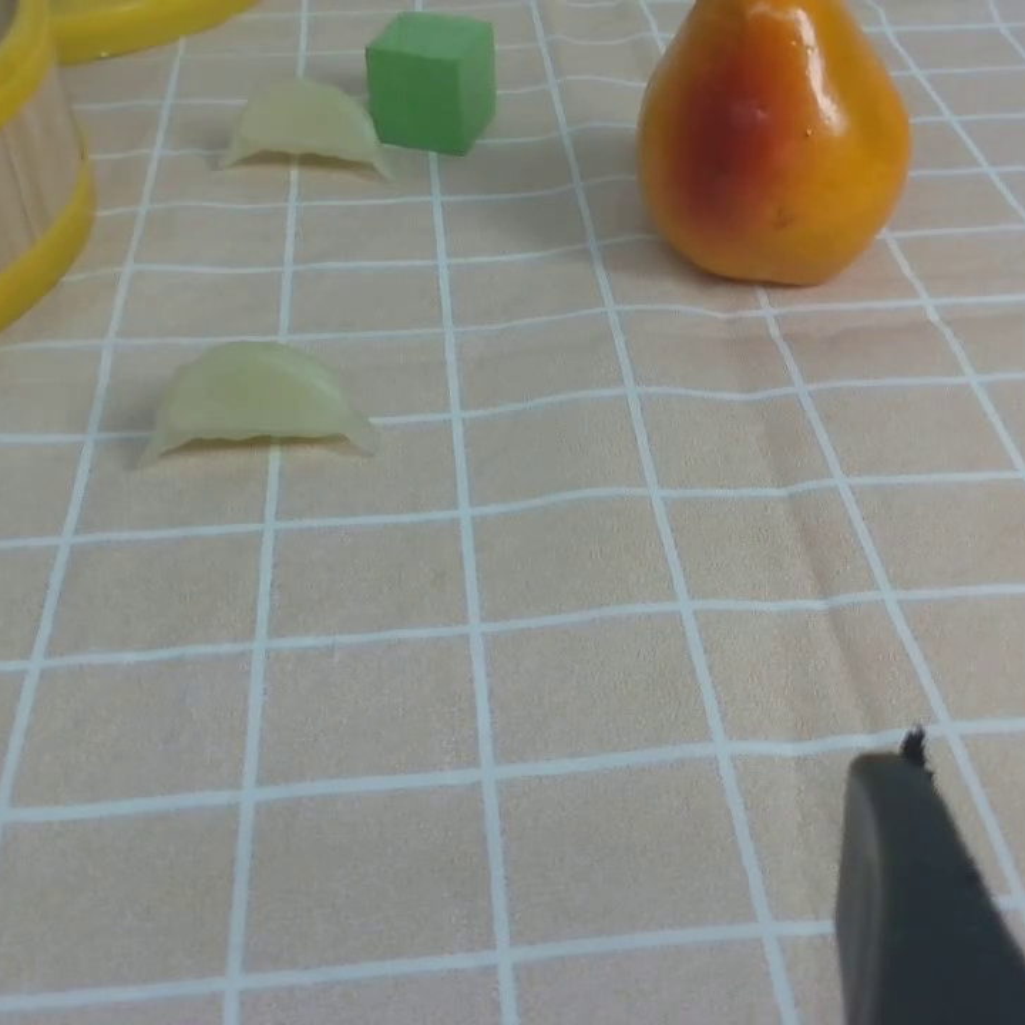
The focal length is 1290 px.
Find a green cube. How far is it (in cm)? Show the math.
Location: (432, 54)
Edge pixels: (368, 83), (494, 83)
Apparent span = 494 - 368 = 126 px
Real span ≈ 4.4 cm
Distance = focal length · real span / apparent span = 1290 · 4.4 / 126 = 45.0 cm
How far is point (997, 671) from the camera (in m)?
0.28
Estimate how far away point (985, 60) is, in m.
0.50
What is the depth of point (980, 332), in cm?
37.1
